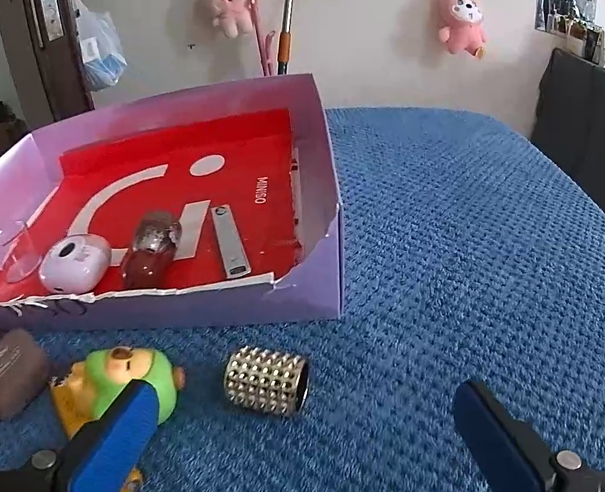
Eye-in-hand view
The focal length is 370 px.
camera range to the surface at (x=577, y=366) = 138 mm.
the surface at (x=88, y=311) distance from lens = 158 mm.
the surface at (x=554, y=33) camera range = 935 mm.
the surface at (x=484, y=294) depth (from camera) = 180 mm.
